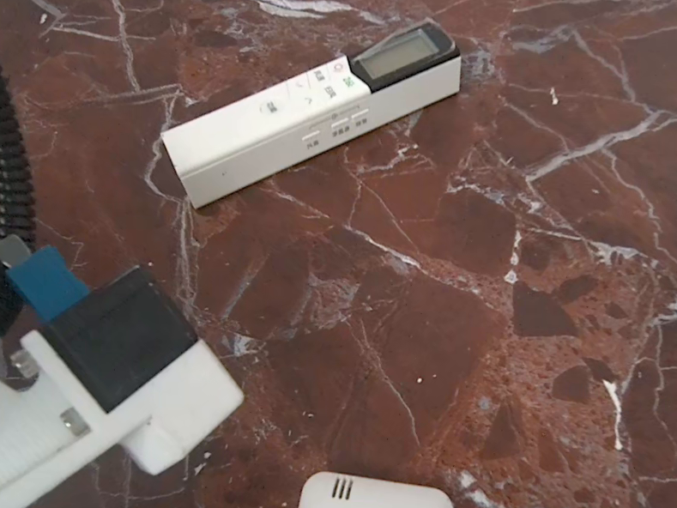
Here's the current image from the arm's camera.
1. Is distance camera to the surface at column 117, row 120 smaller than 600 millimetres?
yes
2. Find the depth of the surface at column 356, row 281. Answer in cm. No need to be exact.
From the lens, the surface at column 356, row 281 is about 26 centimetres away.
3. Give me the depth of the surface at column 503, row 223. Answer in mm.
The camera sees the surface at column 503, row 223 at a depth of 272 millimetres.
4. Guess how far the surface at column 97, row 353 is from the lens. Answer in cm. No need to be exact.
From the lens, the surface at column 97, row 353 is about 15 centimetres away.
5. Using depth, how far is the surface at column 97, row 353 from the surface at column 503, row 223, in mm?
The Euclidean distance from the surface at column 97, row 353 to the surface at column 503, row 223 measures 189 millimetres.
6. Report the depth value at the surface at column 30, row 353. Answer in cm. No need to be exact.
The camera is separated from the surface at column 30, row 353 by 14 centimetres.
